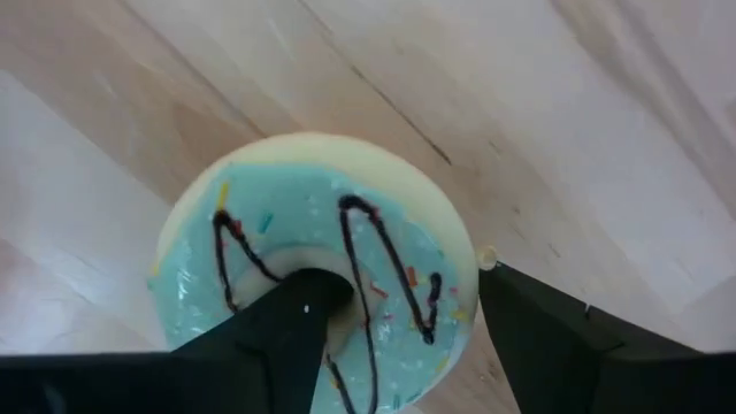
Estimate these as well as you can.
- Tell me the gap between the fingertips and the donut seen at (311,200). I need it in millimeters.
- I'd put it at 43 mm.
